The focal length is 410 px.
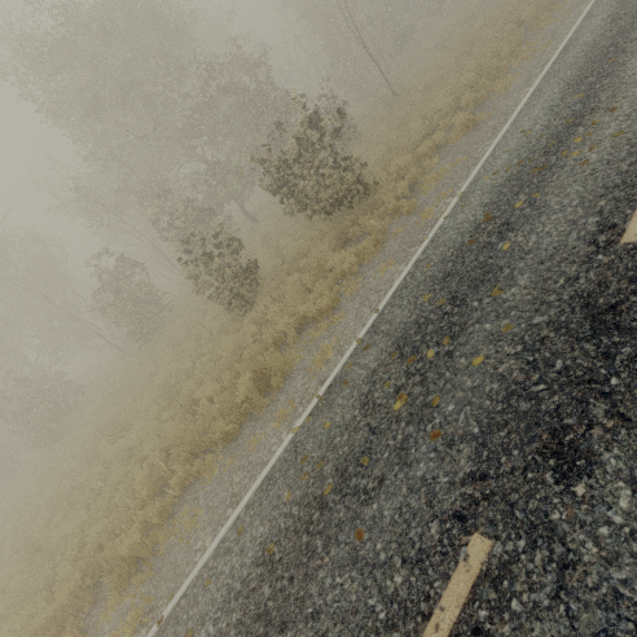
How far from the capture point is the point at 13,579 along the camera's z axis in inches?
426

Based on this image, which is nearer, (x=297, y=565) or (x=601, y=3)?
(x=297, y=565)

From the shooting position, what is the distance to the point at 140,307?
20.5m

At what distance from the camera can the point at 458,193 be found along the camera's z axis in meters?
8.66

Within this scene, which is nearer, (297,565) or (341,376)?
(297,565)

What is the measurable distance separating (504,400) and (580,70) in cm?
787

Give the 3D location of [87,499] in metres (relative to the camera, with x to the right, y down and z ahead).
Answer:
(-6.38, 4.93, 11.12)

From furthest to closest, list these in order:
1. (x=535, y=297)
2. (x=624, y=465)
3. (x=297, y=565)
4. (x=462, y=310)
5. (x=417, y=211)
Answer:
(x=417, y=211), (x=462, y=310), (x=535, y=297), (x=297, y=565), (x=624, y=465)

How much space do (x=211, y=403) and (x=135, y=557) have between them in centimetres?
401

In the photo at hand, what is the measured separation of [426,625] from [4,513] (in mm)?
20113

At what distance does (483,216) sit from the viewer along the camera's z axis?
726cm

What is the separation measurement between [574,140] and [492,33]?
1264 centimetres

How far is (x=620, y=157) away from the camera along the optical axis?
5.83 meters

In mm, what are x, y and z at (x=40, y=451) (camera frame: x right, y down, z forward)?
(-14651, 6942, 20965)

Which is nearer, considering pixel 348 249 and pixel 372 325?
pixel 372 325

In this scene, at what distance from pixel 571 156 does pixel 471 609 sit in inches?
249

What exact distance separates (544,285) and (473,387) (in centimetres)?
155

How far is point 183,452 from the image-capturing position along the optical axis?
885 centimetres

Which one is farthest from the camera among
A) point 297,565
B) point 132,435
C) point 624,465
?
point 132,435

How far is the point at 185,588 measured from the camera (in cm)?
597

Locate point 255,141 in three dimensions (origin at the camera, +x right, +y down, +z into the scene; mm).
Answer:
(-3259, -9055, 20487)

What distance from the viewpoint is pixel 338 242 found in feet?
39.9
